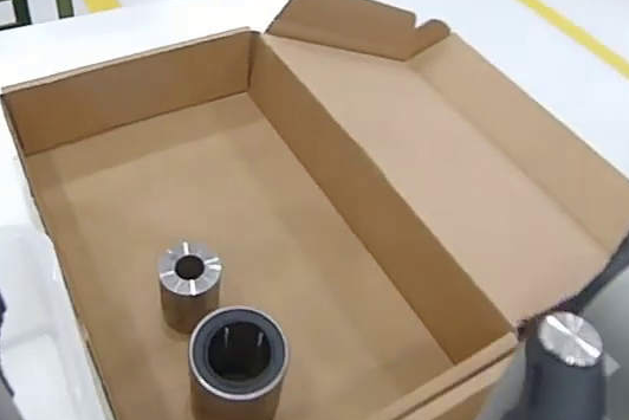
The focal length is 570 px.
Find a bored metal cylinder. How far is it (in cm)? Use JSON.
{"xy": [240, 354], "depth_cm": 30.9}
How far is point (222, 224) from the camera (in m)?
0.422
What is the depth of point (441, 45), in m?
0.605
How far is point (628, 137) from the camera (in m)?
1.521
